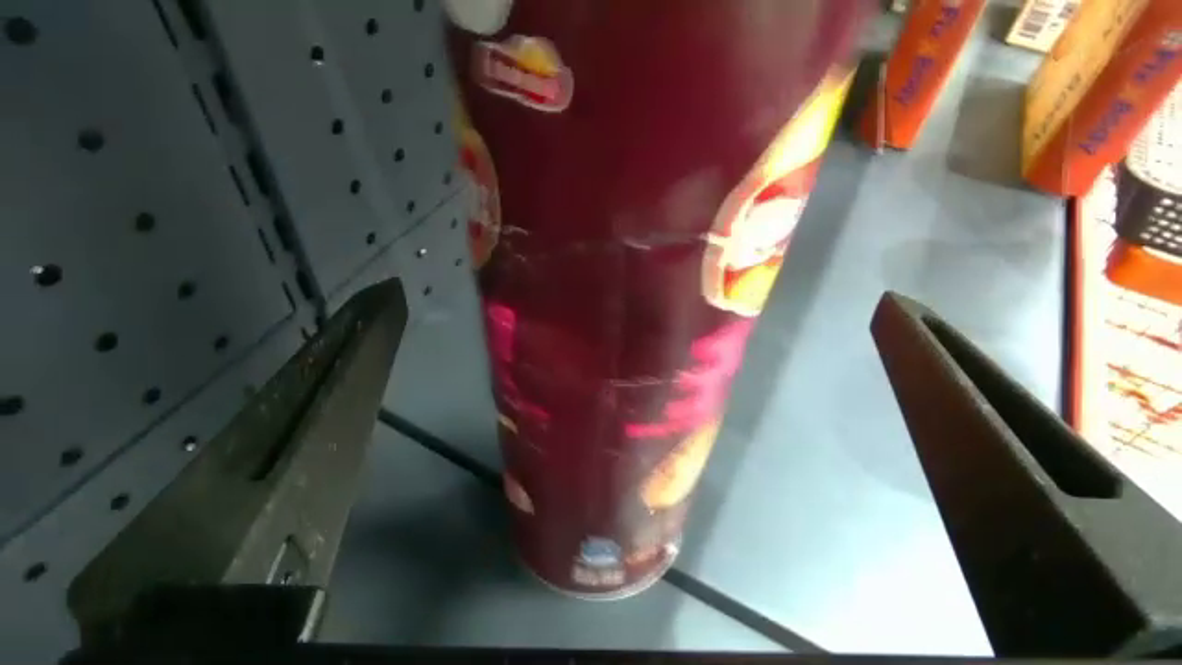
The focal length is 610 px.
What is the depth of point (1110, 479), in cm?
8.0
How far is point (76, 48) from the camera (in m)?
0.130
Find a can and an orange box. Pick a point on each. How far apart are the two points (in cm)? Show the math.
Can: pixel (651, 108), depth ~ 7.7 cm
Orange box: pixel (905, 95), depth ~ 37.4 cm
Difference in the image plane ~ 22.6 cm
Depth difference = 37.4 - 7.7 = 29.7 cm
Distance = sqrt(difference in the image plane**2 + depth difference**2) = sqrt(22.6**2 + 29.7**2) = 37.3 cm
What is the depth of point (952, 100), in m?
0.449
